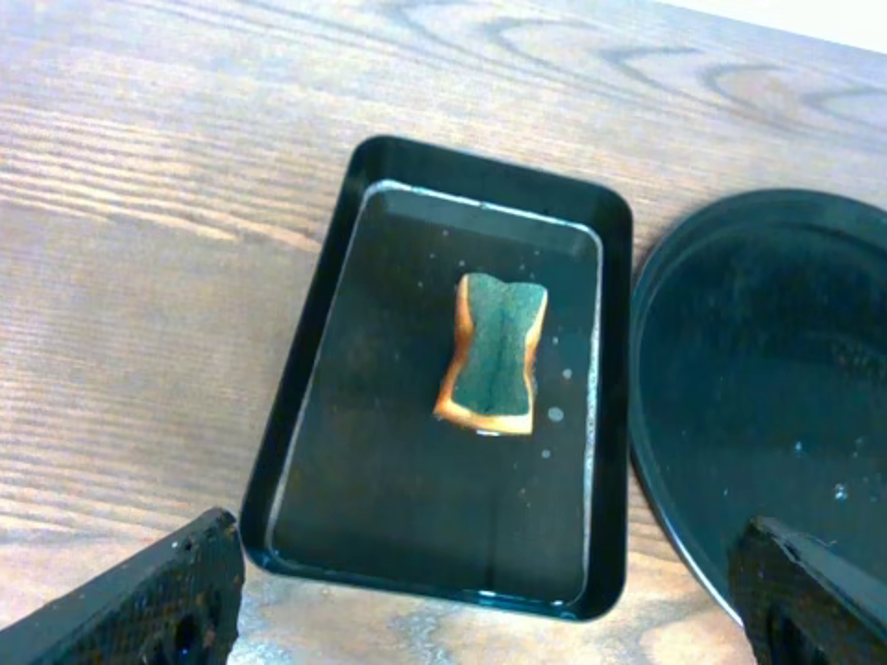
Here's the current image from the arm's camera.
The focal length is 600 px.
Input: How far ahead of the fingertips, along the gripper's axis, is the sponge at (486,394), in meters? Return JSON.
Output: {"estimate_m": 0.213}
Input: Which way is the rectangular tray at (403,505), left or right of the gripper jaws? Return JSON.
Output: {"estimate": "left"}
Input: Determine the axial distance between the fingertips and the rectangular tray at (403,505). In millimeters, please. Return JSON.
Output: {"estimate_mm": 179}
